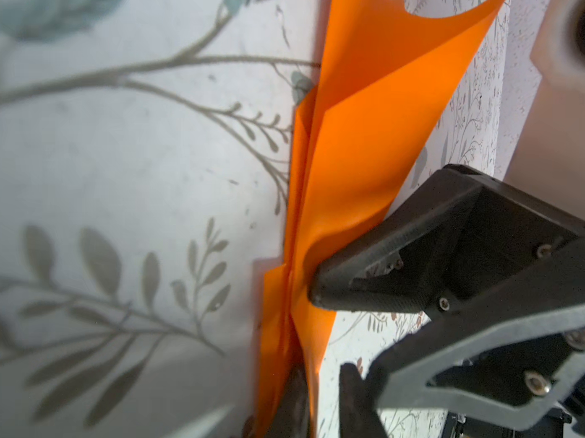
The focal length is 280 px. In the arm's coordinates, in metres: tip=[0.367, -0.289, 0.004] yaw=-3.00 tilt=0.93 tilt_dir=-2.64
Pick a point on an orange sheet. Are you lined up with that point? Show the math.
Orange sheet: pixel (343, 175)
Spot straight below the gripper: (304, 369)
Error right in the picture ~ 0.010 m
Error up in the picture ~ 0.063 m
Picture right, in the arm's axes = (cos(yaw), sin(yaw)) = (cos(-3.00), sin(-3.00)) = (-0.990, -0.141)
Picture up, in the arm's axes = (-sin(yaw), cos(yaw)) = (0.141, -0.990)
Move = error right * picture right + error up * picture up = 0.010 * (-0.990, -0.141) + 0.063 * (0.141, -0.990) = (-0.001, -0.064) m
New position = tip + move = (0.367, -0.289) + (-0.001, -0.064) = (0.366, -0.353) m
Distance to move = sqrt((-0.001)**2 + (-0.064)**2) = 0.064 m
Lined up (within 0.02 m)? 0.064 >= 0.02, so no
